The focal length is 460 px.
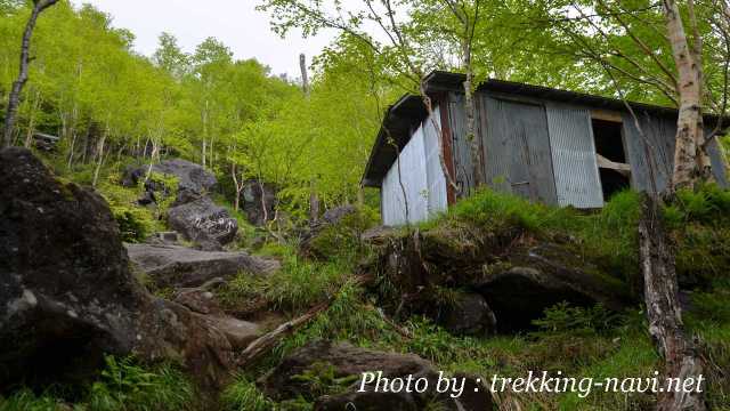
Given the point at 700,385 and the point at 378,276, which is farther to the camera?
the point at 378,276

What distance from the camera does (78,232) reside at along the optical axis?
13.6 ft

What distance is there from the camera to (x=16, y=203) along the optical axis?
3885 millimetres

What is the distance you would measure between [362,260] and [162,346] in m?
3.54

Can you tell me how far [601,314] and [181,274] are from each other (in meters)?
6.11

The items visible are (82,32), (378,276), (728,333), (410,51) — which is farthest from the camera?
(82,32)

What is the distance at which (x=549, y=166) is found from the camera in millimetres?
12188

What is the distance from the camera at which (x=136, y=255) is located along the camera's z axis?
24.7ft

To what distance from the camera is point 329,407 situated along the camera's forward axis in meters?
3.81

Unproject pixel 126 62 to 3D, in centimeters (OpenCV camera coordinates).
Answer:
(-1270, -761, 2431)

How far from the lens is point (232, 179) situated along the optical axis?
110 ft

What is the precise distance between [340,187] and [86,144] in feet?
50.0

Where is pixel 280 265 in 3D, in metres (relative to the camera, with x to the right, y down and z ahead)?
(-1.46, 1.03, 7.88)

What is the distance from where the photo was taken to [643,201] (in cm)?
609

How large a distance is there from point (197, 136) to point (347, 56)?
2479 centimetres

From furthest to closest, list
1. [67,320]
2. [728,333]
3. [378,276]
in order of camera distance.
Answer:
[378,276], [728,333], [67,320]

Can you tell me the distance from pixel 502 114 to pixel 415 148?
2.75 m

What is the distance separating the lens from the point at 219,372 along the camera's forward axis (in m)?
4.78

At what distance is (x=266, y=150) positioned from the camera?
1642cm

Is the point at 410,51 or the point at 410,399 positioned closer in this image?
the point at 410,399

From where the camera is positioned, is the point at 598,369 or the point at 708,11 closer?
the point at 598,369

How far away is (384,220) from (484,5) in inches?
385

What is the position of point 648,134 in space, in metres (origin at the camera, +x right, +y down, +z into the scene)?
(8.58, -2.16, 13.84)
